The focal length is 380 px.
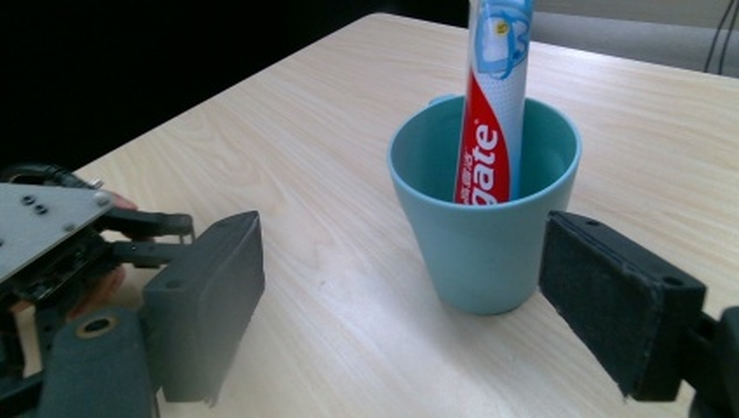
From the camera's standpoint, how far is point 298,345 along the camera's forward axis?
0.236 meters

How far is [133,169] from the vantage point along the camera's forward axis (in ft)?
1.459

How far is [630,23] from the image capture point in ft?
4.384

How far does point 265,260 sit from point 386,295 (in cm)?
10.4

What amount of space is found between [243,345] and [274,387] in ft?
0.128

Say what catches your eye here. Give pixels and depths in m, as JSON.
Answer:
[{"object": "cup", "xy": [487, 235], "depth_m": 0.162}]

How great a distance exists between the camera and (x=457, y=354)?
0.210 metres

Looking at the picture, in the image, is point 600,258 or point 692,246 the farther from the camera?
point 692,246

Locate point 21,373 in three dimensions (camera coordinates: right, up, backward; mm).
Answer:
(-179, -85, -195)

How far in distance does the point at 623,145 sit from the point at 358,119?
24.4 cm

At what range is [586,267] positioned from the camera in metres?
0.079

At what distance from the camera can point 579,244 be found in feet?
0.265

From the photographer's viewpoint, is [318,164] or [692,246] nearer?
[692,246]

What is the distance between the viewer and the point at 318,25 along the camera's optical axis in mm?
789

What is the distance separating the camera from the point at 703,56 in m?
1.224

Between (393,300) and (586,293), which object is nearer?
(586,293)

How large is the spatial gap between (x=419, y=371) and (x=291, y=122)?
1.040 feet

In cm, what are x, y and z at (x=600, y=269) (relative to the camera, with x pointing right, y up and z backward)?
(4.6, -1.2, -7.5)
